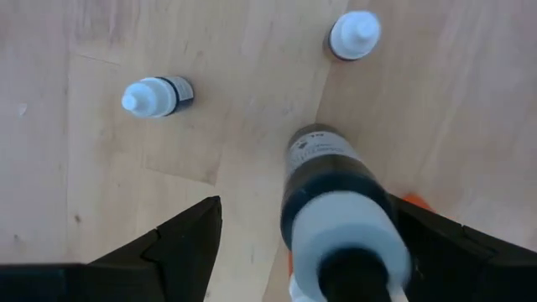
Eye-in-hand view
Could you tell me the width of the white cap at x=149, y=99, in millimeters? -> 22 millimeters
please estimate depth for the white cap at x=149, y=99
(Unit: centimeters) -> 11.0 centimeters
